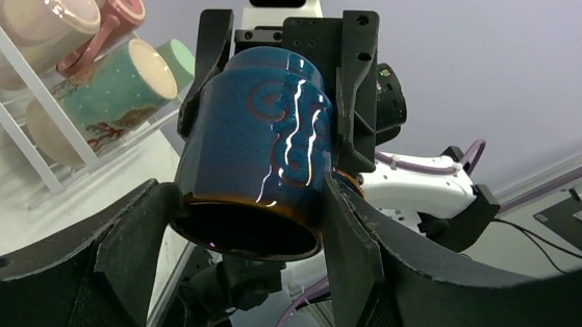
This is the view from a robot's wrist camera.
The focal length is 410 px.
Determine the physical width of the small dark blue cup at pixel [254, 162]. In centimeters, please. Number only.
5.8
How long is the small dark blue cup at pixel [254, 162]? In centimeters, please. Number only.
9.5
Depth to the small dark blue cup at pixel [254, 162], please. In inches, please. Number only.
5.7
